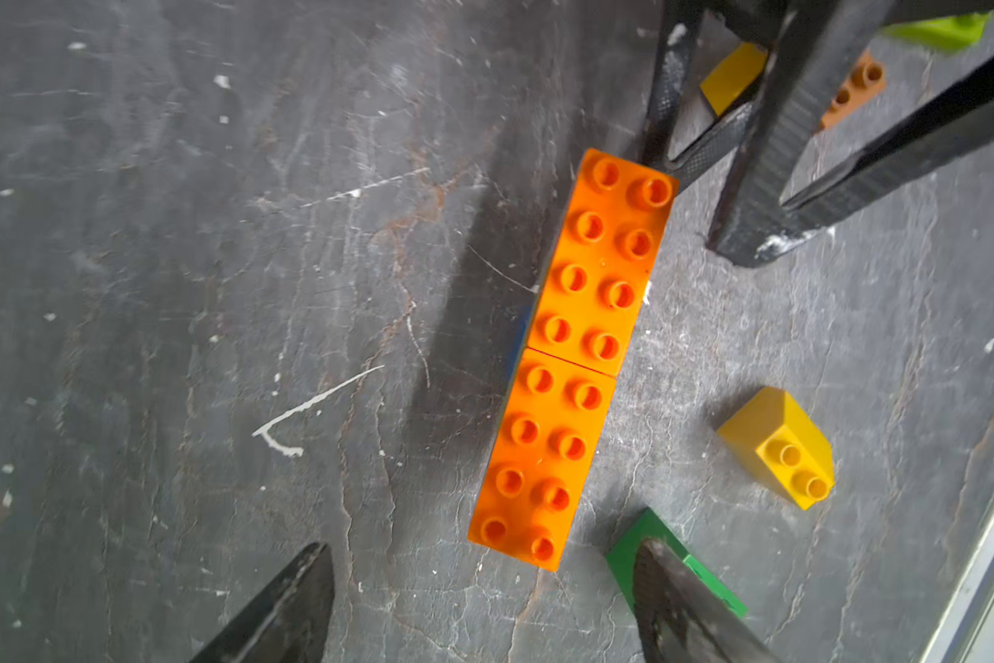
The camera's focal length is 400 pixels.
As a shutter curtain closes across the frame starting from the right, which is hidden last, the small yellow lego brick at [778, 446] or the green brick at [950, 33]?
Answer:
the small yellow lego brick
Working leftmost-first in the camera view, which should be grasped before the other, the green brick at [950, 33] or the orange brick at [560, 394]?
Answer:
the orange brick
If you rotated this photo by 180 degrees, would the orange brick at [560, 394] be the lower of the two, compared with the green brick at [950, 33]?
Answer:
no
After rotating the image 180 degrees, would the green brick at [950, 33] be shown lower than the small yellow lego brick at [778, 446]?
Answer:
yes
Which sideways nudge to the small yellow lego brick at [778, 446] is the risky one with the orange brick at [560, 394] nearby, right or left from the camera's view?
Answer:
left
